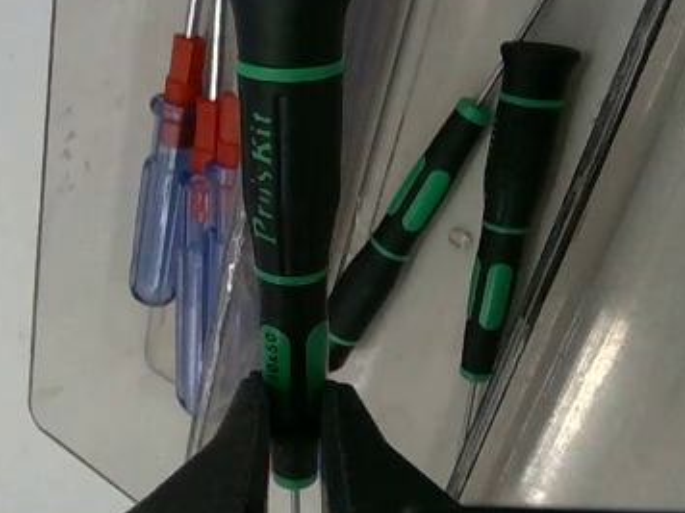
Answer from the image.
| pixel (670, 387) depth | 20.9 cm |
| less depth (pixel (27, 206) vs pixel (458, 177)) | Pixel (458, 177) |
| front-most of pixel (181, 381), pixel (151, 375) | Pixel (181, 381) |
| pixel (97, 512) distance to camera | 37.0 cm |
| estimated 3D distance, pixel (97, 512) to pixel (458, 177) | 26.2 cm |
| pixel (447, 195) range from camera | 23.1 cm |
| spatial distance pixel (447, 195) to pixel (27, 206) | 20.8 cm |
